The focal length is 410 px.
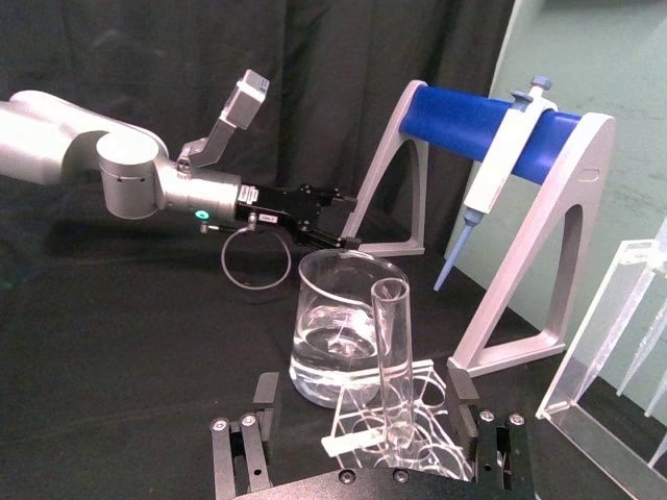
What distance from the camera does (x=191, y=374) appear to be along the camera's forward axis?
382 mm

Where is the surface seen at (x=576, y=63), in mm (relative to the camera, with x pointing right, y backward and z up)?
(469, -780, 361)

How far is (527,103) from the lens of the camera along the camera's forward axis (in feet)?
1.27

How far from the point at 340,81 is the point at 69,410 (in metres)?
0.78

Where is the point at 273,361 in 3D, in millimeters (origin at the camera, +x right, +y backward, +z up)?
(-59, -413, -112)

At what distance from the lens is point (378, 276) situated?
384mm

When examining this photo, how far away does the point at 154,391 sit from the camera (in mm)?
358

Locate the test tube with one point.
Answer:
(394,366)

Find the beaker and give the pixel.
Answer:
(338, 333)

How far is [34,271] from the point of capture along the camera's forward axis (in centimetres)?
48.9

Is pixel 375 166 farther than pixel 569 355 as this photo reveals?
Yes

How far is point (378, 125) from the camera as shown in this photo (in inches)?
37.79

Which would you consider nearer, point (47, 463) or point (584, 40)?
point (47, 463)

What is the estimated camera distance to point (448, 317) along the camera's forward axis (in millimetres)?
555

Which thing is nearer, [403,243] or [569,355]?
[569,355]

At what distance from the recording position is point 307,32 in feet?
2.72

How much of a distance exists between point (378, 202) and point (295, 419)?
30.59 inches

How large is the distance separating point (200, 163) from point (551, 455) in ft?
1.43

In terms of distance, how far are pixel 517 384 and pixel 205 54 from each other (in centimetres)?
76.1
